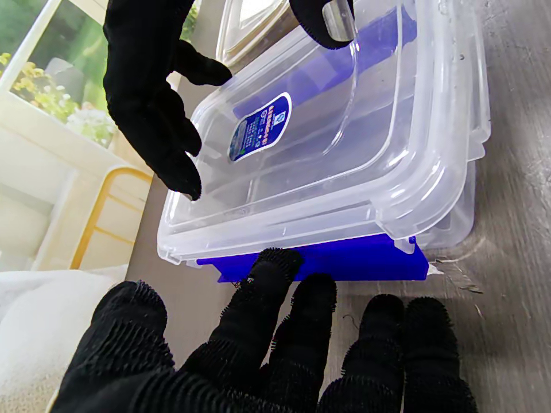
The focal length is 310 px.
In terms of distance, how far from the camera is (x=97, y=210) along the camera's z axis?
0.441 meters

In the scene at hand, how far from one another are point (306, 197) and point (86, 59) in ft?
1.611

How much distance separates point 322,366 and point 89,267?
40.6cm

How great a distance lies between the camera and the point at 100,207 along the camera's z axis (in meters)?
0.445

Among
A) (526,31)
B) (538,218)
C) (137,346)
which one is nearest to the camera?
(137,346)

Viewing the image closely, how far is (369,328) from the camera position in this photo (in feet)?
0.392

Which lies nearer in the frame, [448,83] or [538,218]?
[448,83]

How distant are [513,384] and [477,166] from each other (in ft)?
0.311

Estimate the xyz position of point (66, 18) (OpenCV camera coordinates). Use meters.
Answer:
(-0.302, -0.272, 0.454)

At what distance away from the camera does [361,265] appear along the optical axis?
0.461 feet

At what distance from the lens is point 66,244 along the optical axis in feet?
1.311

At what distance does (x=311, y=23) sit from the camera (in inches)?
5.07

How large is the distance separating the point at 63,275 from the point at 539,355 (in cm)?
45.9

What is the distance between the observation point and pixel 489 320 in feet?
0.421

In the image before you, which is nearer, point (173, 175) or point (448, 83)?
point (448, 83)

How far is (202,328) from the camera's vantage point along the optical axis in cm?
24.8

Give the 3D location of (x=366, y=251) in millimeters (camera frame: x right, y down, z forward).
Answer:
(38, 19, 130)

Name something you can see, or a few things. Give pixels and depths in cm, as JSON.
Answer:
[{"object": "blue latch", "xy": [322, 265], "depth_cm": 14.8}]
